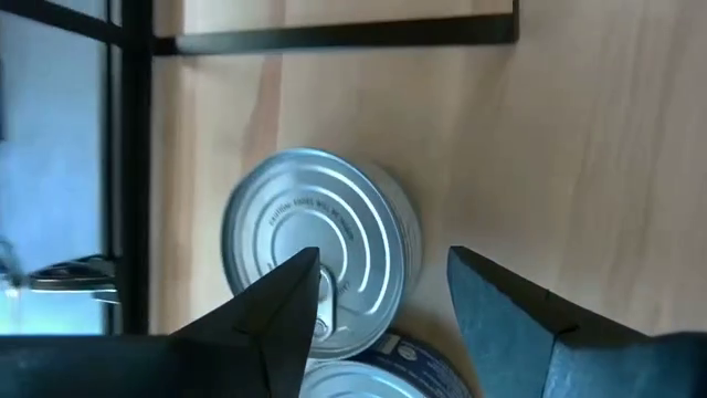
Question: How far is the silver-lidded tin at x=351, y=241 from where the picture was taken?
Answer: 13.6 centimeters

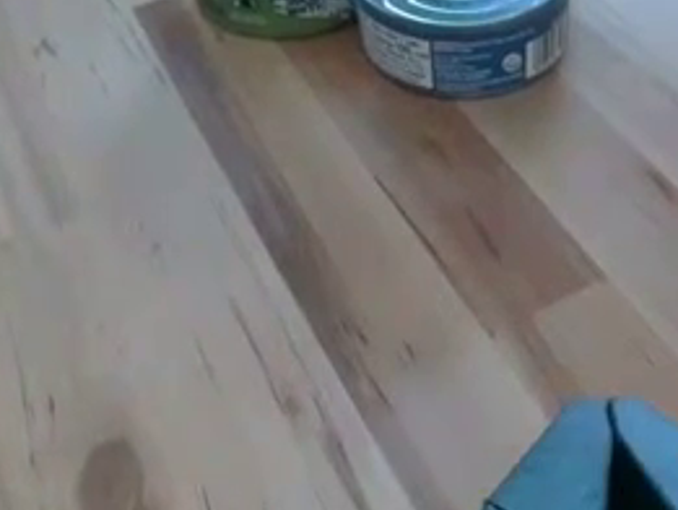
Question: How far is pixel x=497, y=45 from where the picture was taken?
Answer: 30.8 centimeters

